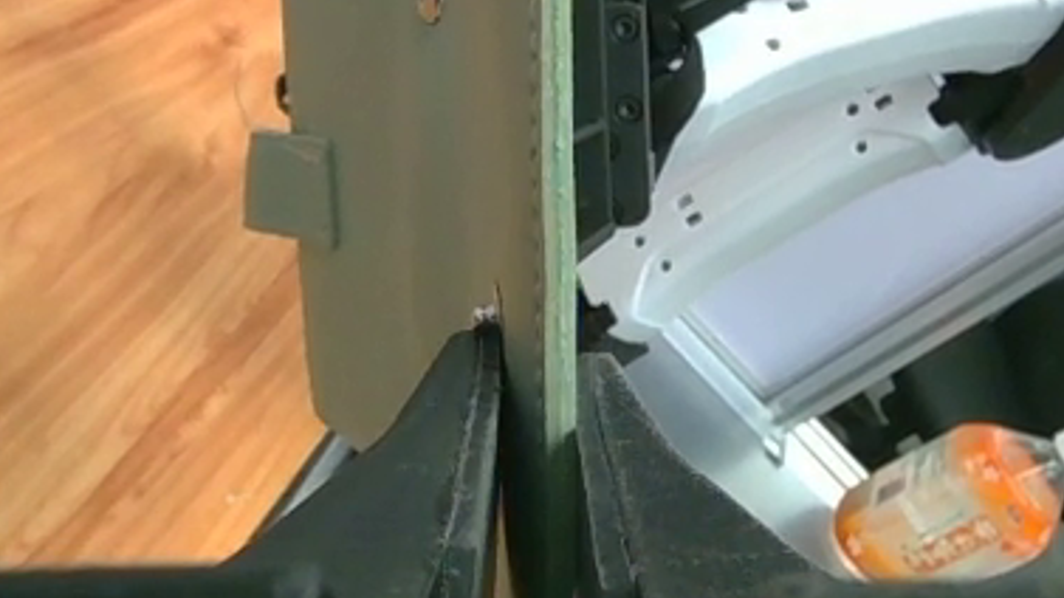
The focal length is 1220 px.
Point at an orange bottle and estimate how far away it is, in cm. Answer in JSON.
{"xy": [955, 511], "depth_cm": 88.3}
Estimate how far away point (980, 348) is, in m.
2.783
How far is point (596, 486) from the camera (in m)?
0.096
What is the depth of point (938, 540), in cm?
89.5
